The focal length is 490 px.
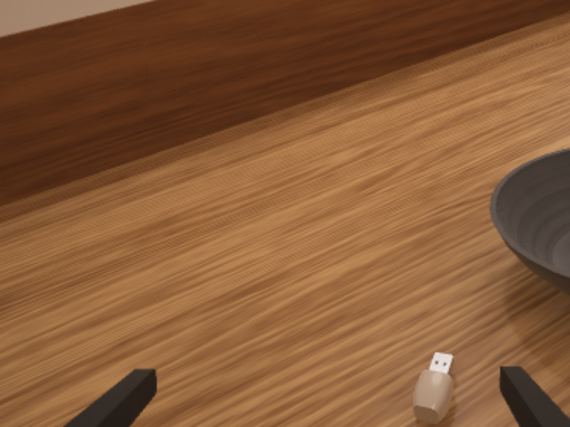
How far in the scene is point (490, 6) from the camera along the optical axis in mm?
649

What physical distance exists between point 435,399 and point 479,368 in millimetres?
33

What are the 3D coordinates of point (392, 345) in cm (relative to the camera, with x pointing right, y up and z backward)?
(5.2, -6.4, -23.5)

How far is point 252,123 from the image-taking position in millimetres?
586

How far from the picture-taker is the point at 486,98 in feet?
1.566

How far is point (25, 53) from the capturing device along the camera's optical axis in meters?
0.499

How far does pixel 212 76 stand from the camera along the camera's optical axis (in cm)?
56.2

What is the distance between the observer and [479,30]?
658 mm

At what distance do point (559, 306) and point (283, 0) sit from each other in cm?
45.7

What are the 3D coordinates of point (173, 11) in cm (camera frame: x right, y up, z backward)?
(-11.2, 20.7, -52.5)

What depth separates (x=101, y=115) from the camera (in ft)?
1.775

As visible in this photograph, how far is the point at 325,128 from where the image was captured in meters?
0.515
